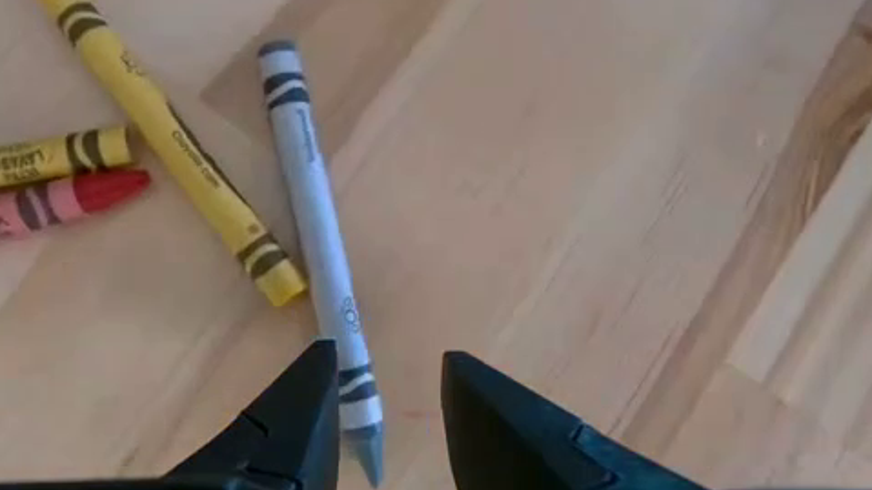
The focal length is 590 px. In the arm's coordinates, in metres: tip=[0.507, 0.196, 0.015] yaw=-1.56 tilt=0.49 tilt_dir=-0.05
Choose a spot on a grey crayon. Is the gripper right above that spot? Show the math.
Grey crayon: pixel (317, 235)
Going straight down, the gripper lands at: (398, 368)
Offset right in the picture: about -0.018 m
Offset up in the picture: about 0.026 m
Picture right, in the arm's axes = (cos(yaw), sin(yaw)) = (cos(-1.56), sin(-1.56)) = (0.011, -1.000)
Picture up, in the arm's axes = (-sin(yaw), cos(yaw)) = (1.000, 0.011)
Move = offset right * picture right + offset up * picture up = -0.018 * (0.011, -1.000) + 0.026 * (1.000, 0.011) = (0.026, 0.018) m
Goal = tip + move = (0.507, 0.196) + (0.026, 0.018) = (0.533, 0.214) m
Distance to move = sqrt(0.026^2 + 0.018^2) = 0.032 m
Lined up (within 0.02 m)? 0.032 >= 0.02, so no
